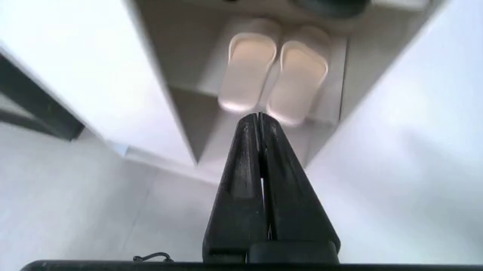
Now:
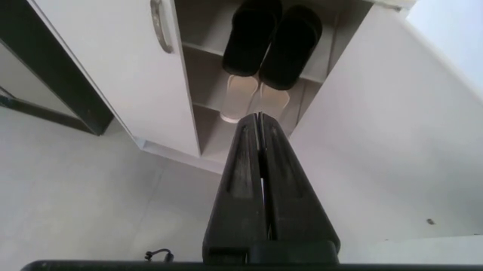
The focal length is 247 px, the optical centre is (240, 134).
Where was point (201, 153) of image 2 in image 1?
[197, 162]
